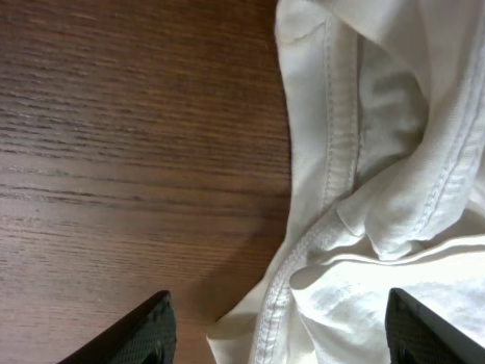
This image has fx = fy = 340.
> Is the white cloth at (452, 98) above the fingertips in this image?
Yes
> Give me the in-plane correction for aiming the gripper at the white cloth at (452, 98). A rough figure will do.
Right 2 inches, up 2 inches
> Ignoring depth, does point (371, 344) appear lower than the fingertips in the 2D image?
Yes
